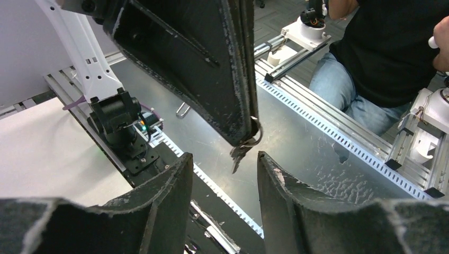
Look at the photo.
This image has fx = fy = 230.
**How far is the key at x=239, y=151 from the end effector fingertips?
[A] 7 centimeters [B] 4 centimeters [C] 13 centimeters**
[B] 4 centimeters

